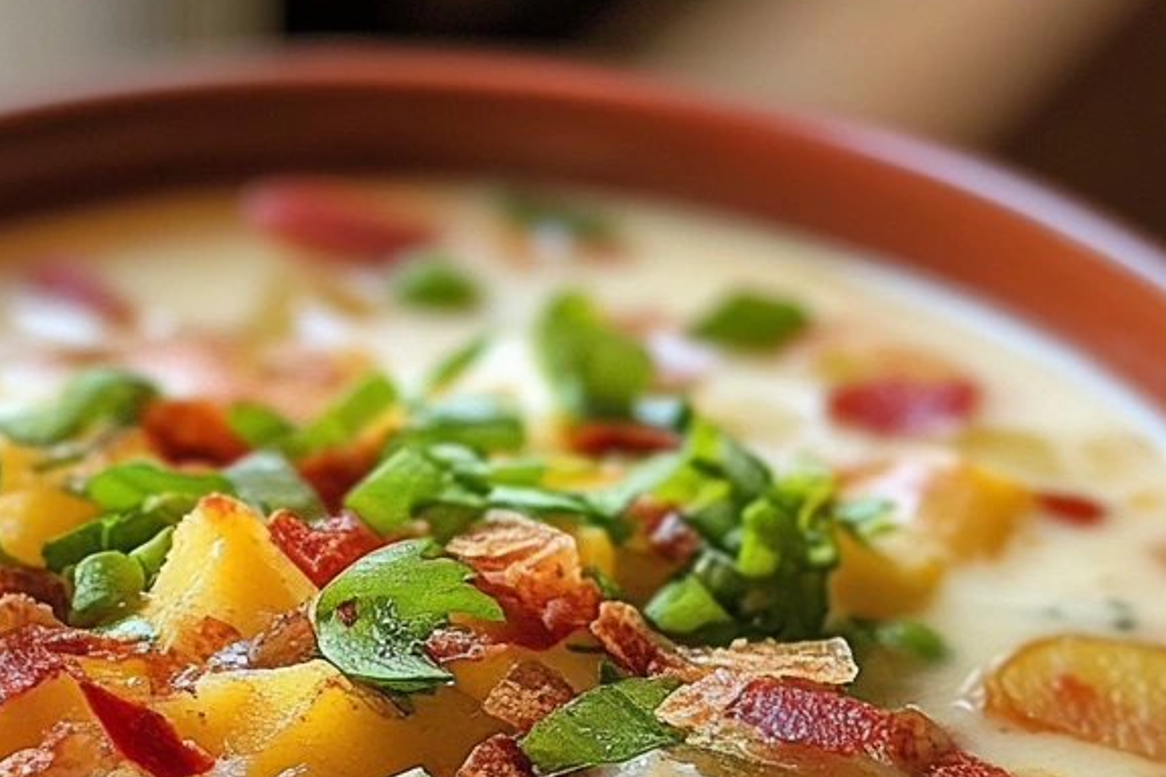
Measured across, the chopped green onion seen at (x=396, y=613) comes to 0.011 m.
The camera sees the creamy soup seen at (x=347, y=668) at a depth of 0.312 m.
